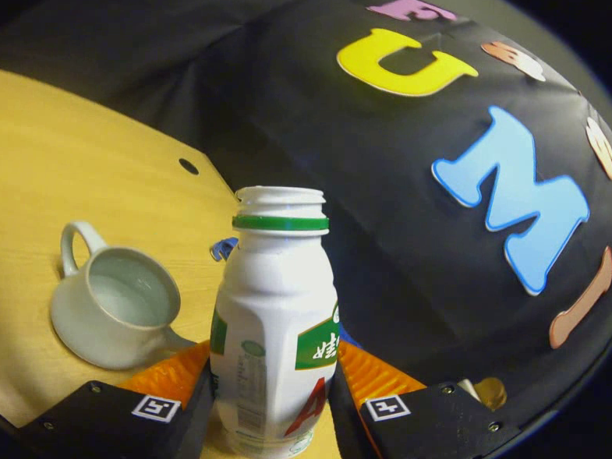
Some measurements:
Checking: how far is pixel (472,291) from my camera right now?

Roughly 38.6cm from the viewpoint.

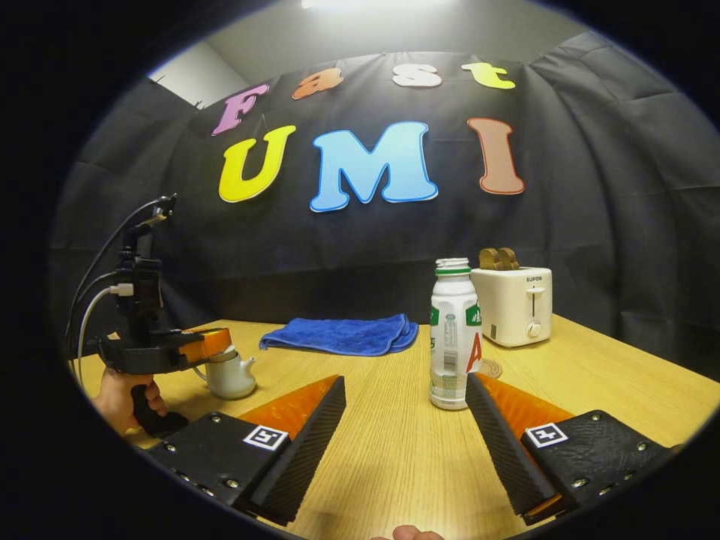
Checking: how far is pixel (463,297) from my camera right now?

Roughly 22.5cm from the viewpoint.

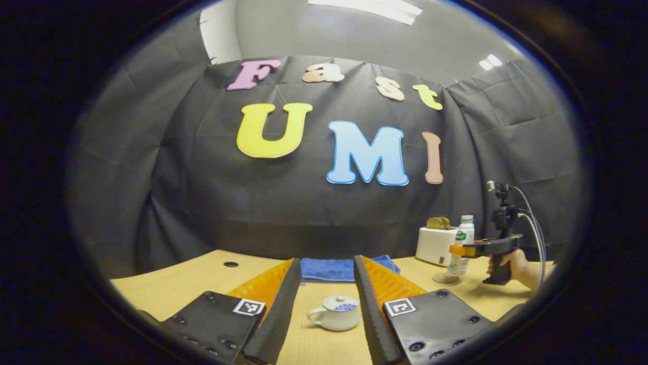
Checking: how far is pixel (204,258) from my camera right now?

Roughly 48.5cm from the viewpoint.

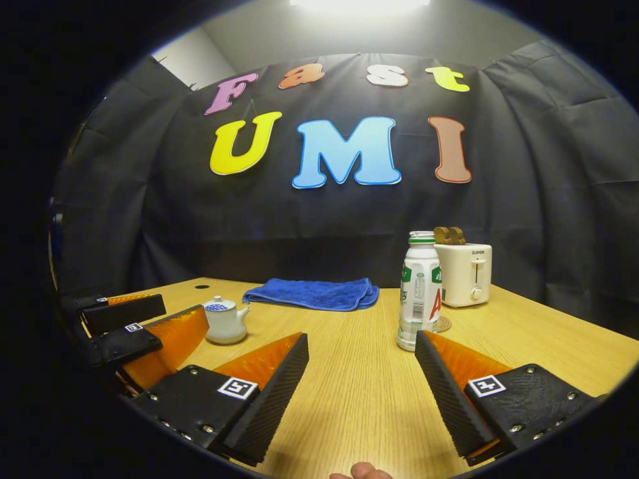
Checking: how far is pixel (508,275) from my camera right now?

Roughly 53.8cm from the viewpoint.

